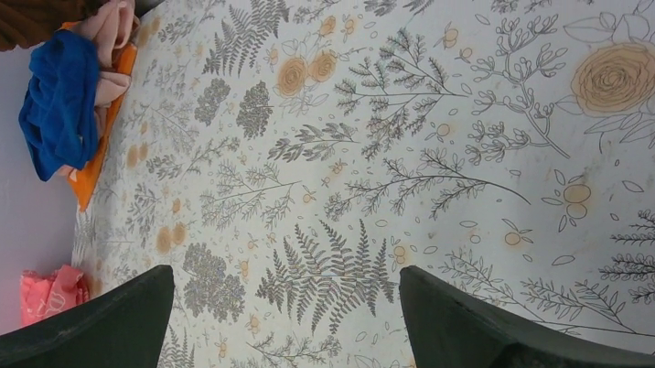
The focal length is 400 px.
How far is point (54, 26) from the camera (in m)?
0.620
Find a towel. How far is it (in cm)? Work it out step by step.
Pixel: (57, 118)
Endpoints: (57, 170), (59, 30)
Apparent span = √((59 − 57)² + (170 − 30)²) = 140 px
Actual span ≈ 25.0 cm
Depth = focal length × actual span ÷ apparent span = 400 × 25.0 ÷ 140 = 71.4 cm
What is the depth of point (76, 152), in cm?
69.8
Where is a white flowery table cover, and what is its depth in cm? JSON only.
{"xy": [356, 139], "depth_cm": 33.6}
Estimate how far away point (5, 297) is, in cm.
77.5
